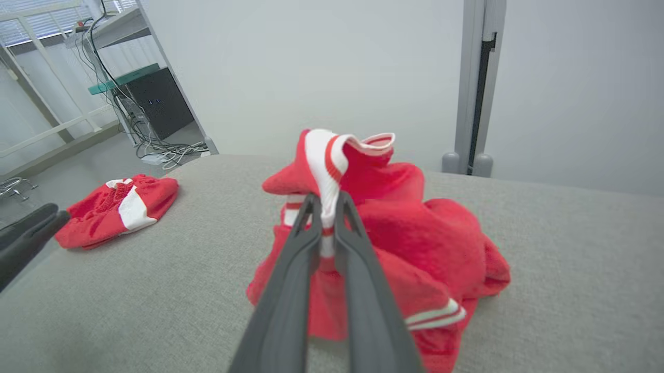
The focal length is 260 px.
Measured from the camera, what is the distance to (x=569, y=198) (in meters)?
0.29

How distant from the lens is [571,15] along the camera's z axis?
391 millimetres

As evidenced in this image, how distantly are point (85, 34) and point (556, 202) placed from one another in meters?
1.72

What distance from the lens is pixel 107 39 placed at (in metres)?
1.08

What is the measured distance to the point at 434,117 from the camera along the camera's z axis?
0.60 meters

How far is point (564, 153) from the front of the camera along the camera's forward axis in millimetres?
508

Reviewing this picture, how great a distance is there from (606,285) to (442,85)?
464 mm

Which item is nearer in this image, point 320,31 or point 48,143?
point 320,31

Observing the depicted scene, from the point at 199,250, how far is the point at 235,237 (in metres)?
0.05

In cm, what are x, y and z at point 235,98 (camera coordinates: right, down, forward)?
(-33.4, -30.3, 89.0)

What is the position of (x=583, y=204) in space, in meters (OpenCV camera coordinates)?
(0.294, 0.023, 0.282)

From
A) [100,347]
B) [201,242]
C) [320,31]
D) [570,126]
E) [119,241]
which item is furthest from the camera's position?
[320,31]

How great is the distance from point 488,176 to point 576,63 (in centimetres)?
27.3

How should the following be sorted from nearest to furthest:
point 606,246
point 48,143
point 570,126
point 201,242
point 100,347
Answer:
point 606,246 → point 100,347 → point 201,242 → point 570,126 → point 48,143

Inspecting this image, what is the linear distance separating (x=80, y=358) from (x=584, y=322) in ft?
1.52

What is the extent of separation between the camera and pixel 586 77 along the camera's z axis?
426 mm

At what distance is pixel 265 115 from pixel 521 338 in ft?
2.79

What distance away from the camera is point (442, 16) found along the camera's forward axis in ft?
1.57

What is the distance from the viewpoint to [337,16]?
572 mm

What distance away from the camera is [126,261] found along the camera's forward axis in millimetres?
346

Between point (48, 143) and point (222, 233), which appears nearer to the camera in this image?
point (222, 233)

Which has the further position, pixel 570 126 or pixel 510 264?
pixel 570 126

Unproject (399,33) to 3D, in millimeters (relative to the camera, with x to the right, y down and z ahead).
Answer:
(146, -321, 533)
